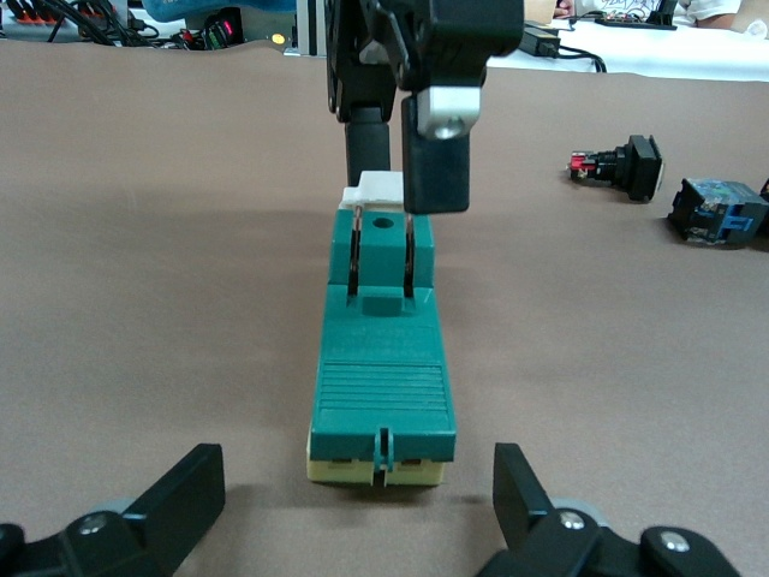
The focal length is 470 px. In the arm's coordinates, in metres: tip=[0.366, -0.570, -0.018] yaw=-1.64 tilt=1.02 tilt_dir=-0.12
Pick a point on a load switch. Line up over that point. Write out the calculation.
Load switch: at (381, 362)
Going straight down, the gripper lands at: (359, 469)
Error right in the image ≈ 0.006 m
Error up in the image ≈ 0.015 m
Image right, in the arm's axes = (cos(yaw), sin(yaw)) = (cos(-1.64), sin(-1.64)) = (-0.069, -0.998)
Image up, in the arm's axes = (-sin(yaw), cos(yaw)) = (0.998, -0.069)
Move = error right × image right + error up × image up = 0.006 × (-0.069, -0.998) + 0.015 × (0.998, -0.069) = (0.015, -0.007) m
New position = tip + move = (0.366, -0.570) + (0.015, -0.007) = (0.381, -0.577) m
Length of the move = √(0.015² + (-0.007)²) = 0.017 m
Lined up before moving (within 0.02 m)? 0.017 < 0.02, so yes
